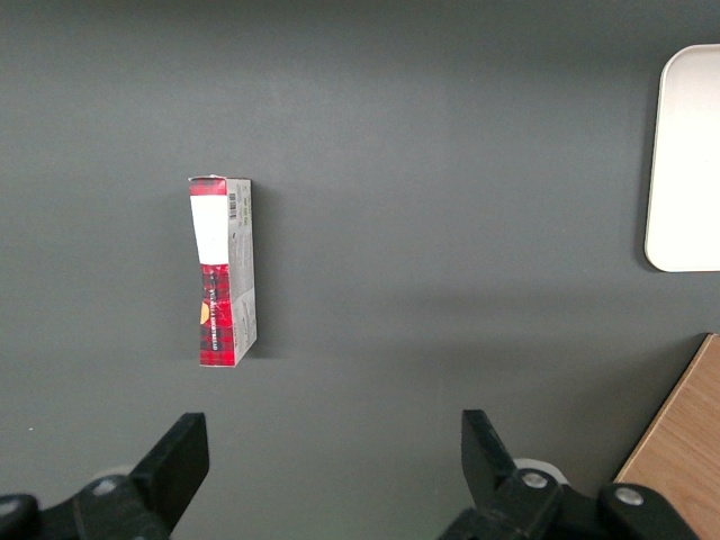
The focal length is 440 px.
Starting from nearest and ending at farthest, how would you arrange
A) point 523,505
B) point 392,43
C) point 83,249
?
point 523,505
point 392,43
point 83,249

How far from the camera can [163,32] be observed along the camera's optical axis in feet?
1.63

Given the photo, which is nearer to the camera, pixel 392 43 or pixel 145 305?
pixel 392 43

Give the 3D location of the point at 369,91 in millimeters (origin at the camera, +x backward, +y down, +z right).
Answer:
(-510, -216, 7)

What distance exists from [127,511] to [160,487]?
0.075ft

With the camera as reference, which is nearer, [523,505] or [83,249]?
[523,505]

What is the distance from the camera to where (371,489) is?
0.61 metres

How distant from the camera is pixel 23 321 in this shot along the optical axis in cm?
56.0

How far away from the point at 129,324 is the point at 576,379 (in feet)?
1.94

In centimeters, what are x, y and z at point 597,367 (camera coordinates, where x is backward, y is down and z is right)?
(-57.6, 12.1, 31.2)

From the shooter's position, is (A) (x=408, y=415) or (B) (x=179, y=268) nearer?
(B) (x=179, y=268)

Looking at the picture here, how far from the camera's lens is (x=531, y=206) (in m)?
0.54

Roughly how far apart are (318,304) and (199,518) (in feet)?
1.23

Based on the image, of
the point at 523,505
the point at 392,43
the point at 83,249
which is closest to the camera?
the point at 523,505

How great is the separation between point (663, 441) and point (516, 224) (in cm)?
33.0

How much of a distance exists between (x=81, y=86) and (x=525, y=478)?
24.04 inches

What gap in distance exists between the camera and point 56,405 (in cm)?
58.5

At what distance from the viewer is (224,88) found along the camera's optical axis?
509mm

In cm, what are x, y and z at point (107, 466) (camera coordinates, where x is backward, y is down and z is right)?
(-64.2, 28.2, -37.9)

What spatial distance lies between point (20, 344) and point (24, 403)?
0.08 m

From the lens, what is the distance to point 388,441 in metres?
0.60

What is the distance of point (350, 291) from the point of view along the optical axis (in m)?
0.56

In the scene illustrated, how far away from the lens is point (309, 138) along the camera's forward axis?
520 mm
